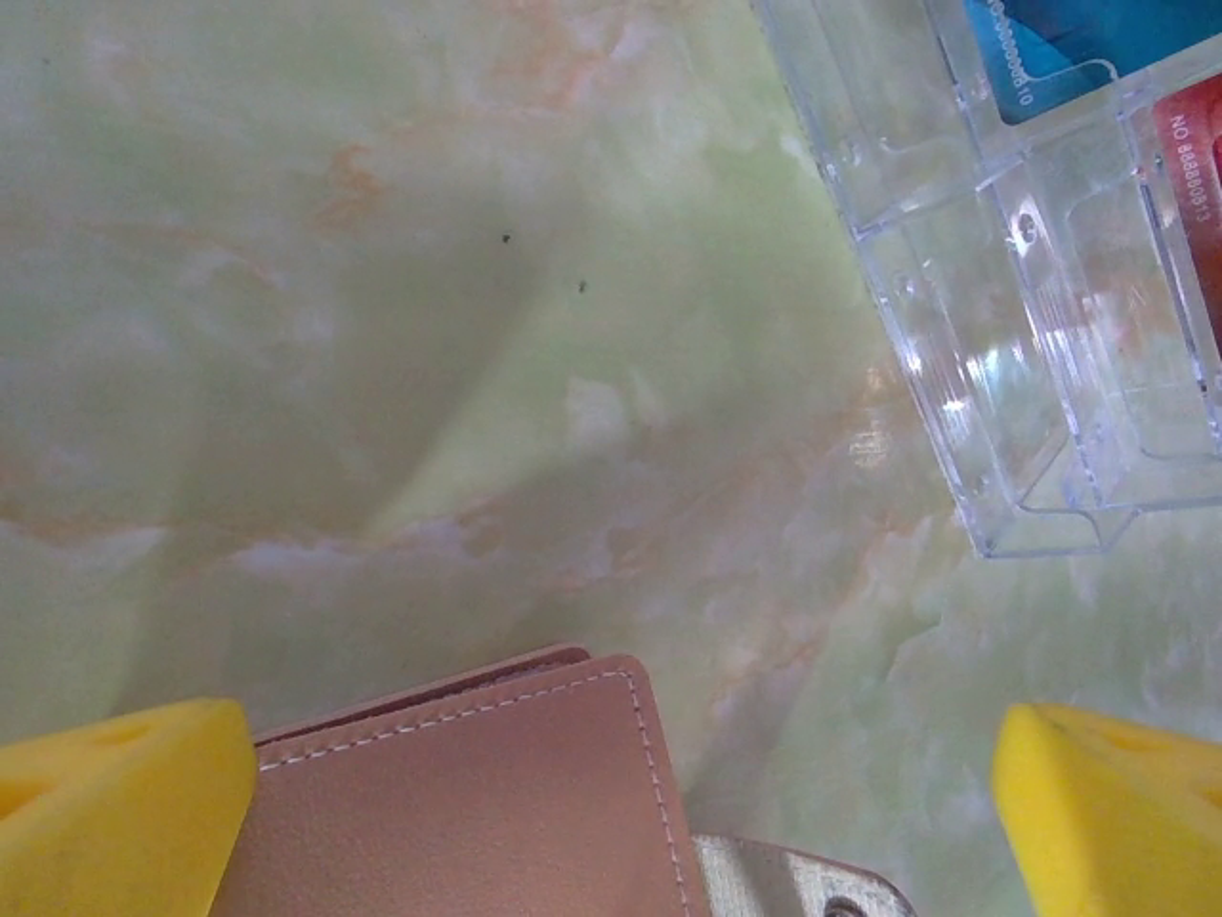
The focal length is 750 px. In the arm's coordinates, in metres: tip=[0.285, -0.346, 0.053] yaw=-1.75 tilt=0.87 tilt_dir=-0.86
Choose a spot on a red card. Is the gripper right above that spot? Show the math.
Red card: at (1186, 115)
Spot straight below the gripper: (550, 674)
Gap right in the picture: about 0.149 m
Gap up in the picture: about 0.121 m
Picture right, in the arm's axes = (cos(yaw), sin(yaw)) = (cos(-1.75), sin(-1.75)) = (-0.178, -0.984)
Picture up, in the arm's axes = (-sin(yaw), cos(yaw)) = (0.984, -0.178)
Move = gap right * picture right + gap up * picture up = 0.149 * (-0.178, -0.984) + 0.121 * (0.984, -0.178) = (0.093, -0.168) m
Target = tip + move = (0.285, -0.346) + (0.093, -0.168) = (0.378, -0.514) m
Length of the move = sqrt(0.093^2 + (-0.168)^2) = 0.192 m
Lined up (within 0.02 m)? 0.192 >= 0.02, so no
